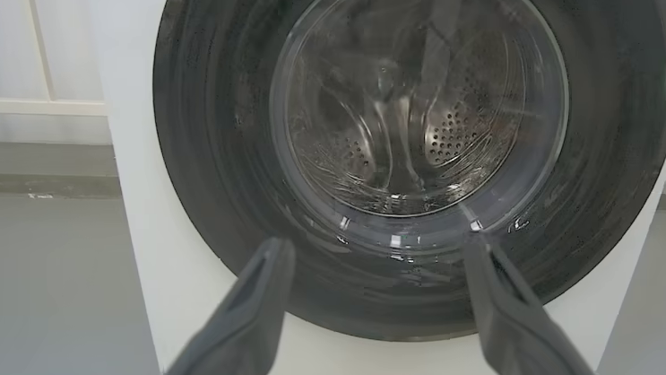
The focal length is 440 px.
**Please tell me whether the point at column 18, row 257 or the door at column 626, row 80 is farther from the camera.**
the point at column 18, row 257

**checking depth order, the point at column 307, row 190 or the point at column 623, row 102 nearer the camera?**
the point at column 623, row 102

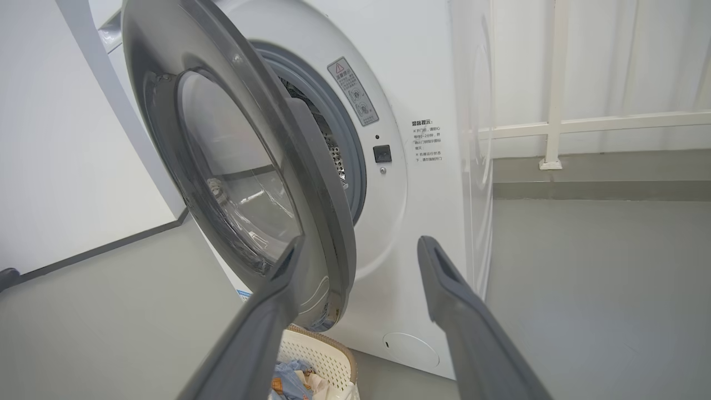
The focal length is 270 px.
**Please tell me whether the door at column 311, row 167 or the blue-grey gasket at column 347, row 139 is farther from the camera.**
the blue-grey gasket

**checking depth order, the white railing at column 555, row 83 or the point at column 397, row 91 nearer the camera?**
the point at column 397, row 91

